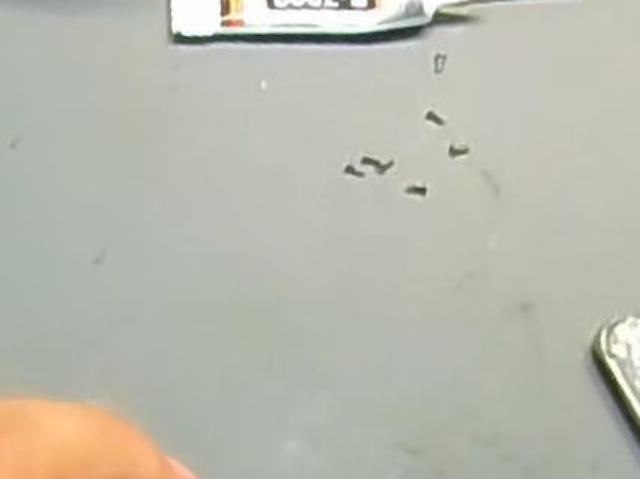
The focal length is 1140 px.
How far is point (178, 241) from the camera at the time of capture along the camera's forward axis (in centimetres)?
21.9

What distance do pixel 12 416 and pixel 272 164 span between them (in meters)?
0.12

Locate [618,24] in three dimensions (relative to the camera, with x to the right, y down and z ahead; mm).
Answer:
(67, -48, 263)

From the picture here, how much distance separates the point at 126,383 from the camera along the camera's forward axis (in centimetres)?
20.1

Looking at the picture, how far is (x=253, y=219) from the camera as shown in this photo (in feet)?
0.73

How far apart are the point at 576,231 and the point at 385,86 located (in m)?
0.05

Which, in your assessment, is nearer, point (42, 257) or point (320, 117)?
point (42, 257)

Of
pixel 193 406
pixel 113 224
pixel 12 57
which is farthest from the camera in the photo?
pixel 12 57

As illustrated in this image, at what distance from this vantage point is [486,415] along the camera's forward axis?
20.5cm

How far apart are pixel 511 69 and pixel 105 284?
0.10 m

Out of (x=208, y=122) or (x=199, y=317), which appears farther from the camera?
(x=208, y=122)

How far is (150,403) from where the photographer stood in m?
0.20

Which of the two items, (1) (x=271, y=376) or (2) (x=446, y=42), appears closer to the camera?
(1) (x=271, y=376)

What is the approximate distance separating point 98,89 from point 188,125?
21 mm

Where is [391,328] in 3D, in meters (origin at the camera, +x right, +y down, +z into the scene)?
(0.013, 0.016, 0.213)

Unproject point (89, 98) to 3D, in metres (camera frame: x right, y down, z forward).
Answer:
(-0.048, -0.029, 0.237)

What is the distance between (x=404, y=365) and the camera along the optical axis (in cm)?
20.8

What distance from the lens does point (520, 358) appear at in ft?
0.70

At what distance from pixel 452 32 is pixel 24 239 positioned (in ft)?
0.35

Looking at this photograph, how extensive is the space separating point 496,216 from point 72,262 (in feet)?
0.28

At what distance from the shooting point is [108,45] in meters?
0.25

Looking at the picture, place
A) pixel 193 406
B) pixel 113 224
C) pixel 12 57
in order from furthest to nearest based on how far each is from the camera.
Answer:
pixel 12 57 > pixel 113 224 > pixel 193 406

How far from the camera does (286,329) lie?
210 mm
